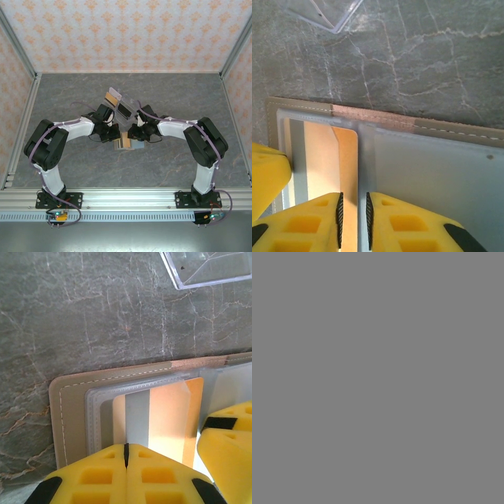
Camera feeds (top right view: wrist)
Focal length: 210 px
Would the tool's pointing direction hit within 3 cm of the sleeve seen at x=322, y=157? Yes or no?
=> yes
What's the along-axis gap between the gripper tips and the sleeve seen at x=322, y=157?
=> 2.6 cm
